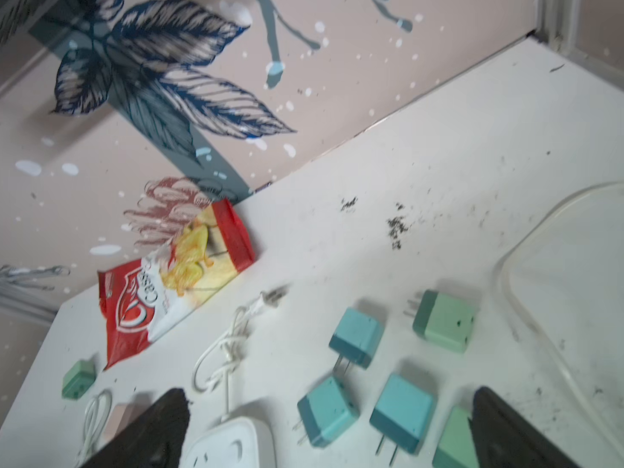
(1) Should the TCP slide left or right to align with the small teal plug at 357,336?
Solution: right
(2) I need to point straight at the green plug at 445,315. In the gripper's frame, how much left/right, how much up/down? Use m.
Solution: right: 0.108 m, then down: 0.088 m
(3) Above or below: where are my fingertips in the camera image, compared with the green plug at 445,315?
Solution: below
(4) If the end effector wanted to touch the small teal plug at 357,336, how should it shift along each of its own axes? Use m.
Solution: right: 0.031 m, then down: 0.125 m, then forward: 0.153 m
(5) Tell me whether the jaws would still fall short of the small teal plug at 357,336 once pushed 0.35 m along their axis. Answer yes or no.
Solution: no
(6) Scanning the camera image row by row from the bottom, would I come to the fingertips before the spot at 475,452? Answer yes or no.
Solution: no
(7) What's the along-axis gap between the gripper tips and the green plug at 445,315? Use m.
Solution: about 0.139 m
